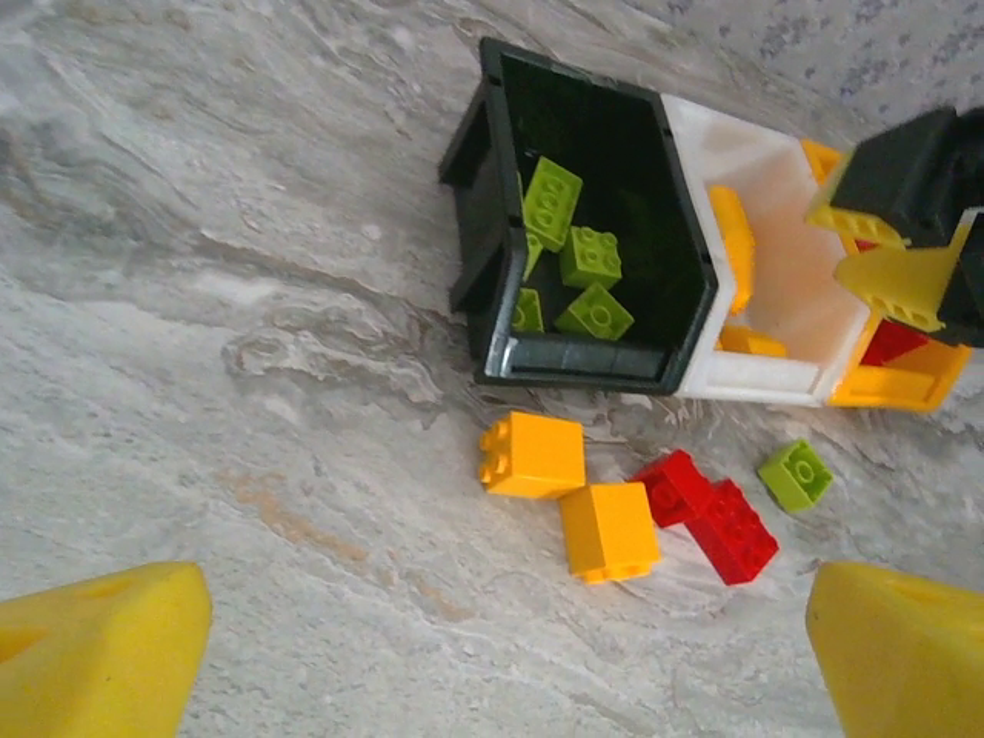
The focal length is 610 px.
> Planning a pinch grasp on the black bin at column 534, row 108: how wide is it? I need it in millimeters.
roughly 135 mm
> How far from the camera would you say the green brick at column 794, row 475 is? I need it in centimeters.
Its depth is about 36.2 cm.
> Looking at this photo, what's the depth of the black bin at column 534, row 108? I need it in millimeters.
I'd estimate 353 mm.
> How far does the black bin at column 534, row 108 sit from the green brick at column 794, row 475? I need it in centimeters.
About 26.9 cm.
